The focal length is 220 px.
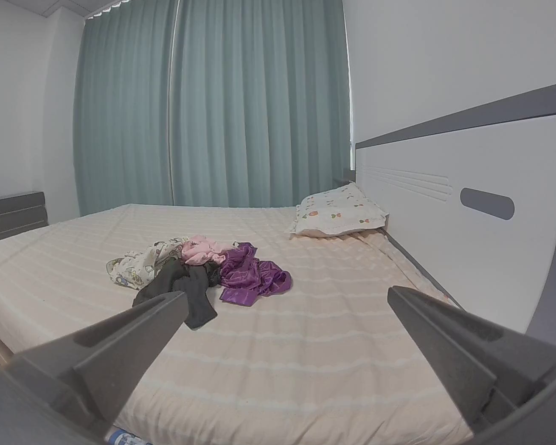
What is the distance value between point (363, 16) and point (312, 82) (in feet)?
2.455

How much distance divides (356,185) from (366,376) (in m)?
1.263

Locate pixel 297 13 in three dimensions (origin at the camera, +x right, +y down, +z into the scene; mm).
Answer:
(173, -1866, 1435)

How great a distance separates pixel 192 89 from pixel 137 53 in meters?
0.924

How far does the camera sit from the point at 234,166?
6.337ft

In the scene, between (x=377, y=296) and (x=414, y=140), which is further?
(x=414, y=140)

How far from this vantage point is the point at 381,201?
954 mm

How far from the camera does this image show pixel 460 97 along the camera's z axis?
1.158ft

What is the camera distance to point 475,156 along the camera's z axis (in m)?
0.336

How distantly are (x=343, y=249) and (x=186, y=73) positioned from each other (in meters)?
2.083

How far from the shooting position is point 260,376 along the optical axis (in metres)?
0.346

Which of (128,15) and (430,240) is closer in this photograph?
(430,240)

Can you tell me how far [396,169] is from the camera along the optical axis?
77.9cm

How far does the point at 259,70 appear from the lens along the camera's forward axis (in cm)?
164.7

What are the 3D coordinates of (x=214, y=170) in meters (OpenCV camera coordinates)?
(-0.589, -0.471, 1.964)

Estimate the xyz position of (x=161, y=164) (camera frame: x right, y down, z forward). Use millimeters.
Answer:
(-1173, -553, 2005)

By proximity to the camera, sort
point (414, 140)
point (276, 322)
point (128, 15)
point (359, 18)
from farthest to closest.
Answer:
point (128, 15)
point (359, 18)
point (414, 140)
point (276, 322)

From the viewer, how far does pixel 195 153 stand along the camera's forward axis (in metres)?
1.943

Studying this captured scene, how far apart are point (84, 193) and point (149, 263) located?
279.5cm

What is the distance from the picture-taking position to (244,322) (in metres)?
0.485

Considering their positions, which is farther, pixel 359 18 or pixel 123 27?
pixel 123 27

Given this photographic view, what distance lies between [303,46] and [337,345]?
2.097 m

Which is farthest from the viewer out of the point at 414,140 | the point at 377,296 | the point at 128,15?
the point at 128,15
